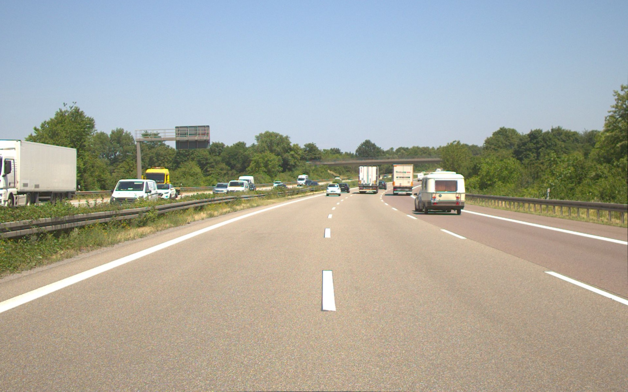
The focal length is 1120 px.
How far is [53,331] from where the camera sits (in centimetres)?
1159

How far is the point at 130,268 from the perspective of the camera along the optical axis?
19.5 metres

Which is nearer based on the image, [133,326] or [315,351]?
[315,351]

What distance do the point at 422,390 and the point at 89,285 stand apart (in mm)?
9154

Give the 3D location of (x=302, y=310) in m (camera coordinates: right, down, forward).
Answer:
(-0.11, 1.40, 13.33)

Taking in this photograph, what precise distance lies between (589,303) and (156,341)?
243 inches

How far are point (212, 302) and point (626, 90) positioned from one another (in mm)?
54032

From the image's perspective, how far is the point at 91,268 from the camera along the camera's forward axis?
19.6 m

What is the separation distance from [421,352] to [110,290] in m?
6.66

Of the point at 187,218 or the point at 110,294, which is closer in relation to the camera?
the point at 110,294

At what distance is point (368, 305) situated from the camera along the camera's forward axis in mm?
13875

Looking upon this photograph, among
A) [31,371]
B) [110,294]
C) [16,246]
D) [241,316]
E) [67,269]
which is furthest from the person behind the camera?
[16,246]

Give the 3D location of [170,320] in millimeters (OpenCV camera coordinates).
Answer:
(-1559, 1416, 12374)

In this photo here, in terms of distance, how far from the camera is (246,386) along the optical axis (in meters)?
8.34

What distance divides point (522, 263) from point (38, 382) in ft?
46.3

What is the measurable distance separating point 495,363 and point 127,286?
8004 millimetres

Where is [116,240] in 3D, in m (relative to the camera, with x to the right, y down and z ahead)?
(-4.82, 1.20, 27.58)

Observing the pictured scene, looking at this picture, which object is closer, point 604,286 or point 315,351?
point 315,351

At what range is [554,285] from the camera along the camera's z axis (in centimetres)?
1690

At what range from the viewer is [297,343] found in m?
10.6

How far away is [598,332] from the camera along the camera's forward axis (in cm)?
1161

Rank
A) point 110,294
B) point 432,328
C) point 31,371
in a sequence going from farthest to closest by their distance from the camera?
point 110,294, point 432,328, point 31,371

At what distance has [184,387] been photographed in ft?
27.3
